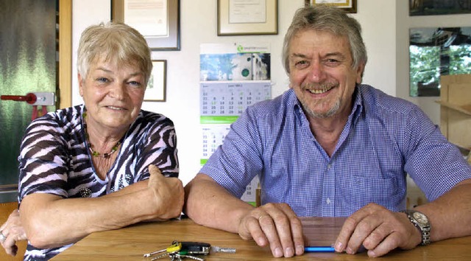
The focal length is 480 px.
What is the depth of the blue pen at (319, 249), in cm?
98.1
